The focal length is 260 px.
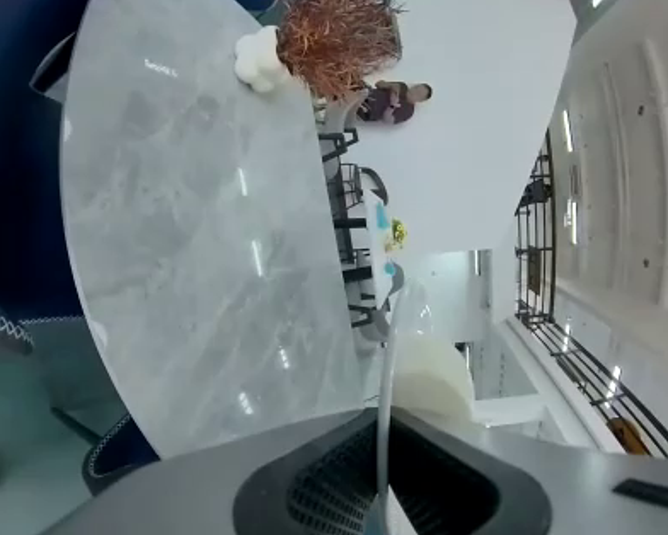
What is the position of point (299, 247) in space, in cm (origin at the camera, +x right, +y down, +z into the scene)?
(-7.8, -4.3, 57.3)

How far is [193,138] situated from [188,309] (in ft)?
0.70

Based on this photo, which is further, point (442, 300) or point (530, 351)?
point (442, 300)

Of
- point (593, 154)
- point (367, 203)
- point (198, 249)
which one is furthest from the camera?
point (593, 154)

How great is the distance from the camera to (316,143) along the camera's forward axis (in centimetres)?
72.5

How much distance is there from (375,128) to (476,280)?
4.10m

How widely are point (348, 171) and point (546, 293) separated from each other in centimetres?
475.9

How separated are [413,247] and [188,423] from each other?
10.470ft

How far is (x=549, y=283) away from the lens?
4.17 metres

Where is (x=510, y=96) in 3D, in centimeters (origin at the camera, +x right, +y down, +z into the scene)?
(208.9, -220.2, 240.6)

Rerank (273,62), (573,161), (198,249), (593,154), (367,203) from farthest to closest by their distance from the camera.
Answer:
1. (573,161)
2. (593,154)
3. (367,203)
4. (273,62)
5. (198,249)

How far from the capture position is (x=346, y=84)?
14.60 inches

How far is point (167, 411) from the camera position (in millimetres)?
224

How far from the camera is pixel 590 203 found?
15.568 ft

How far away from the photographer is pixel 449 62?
99.09 inches

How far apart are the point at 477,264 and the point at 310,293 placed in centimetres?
554.8

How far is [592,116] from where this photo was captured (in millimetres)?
4116

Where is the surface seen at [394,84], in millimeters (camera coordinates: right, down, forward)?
(594, -2038, 2460)

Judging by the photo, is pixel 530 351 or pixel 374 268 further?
pixel 530 351

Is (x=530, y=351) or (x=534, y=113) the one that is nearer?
(x=534, y=113)

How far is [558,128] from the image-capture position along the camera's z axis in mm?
5122

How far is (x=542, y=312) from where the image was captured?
4.16 metres

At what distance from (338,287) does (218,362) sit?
0.51 meters
